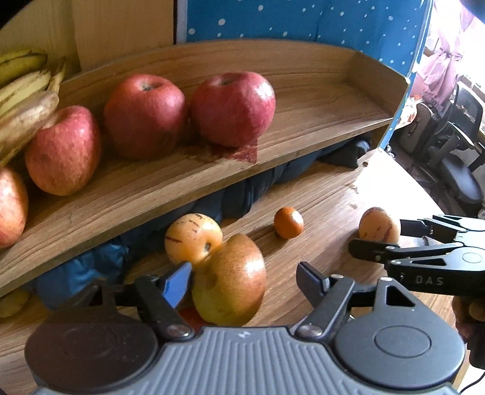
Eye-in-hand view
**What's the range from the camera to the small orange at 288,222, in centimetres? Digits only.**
19.8

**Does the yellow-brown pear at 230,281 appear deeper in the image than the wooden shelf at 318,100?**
no

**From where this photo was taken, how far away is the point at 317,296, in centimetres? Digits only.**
10.0

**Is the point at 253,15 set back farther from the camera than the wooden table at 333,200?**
no

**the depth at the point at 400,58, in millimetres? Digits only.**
264

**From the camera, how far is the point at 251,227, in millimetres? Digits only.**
215

